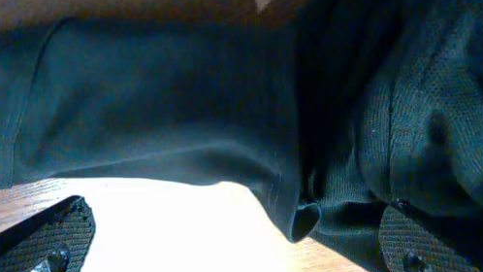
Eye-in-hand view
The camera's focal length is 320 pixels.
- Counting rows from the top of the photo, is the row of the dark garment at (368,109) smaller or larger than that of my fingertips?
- smaller
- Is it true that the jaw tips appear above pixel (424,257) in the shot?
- yes
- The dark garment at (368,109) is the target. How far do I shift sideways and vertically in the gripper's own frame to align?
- right: 1.6 inches, up: 1.1 inches
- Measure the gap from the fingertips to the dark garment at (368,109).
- 2.0 inches
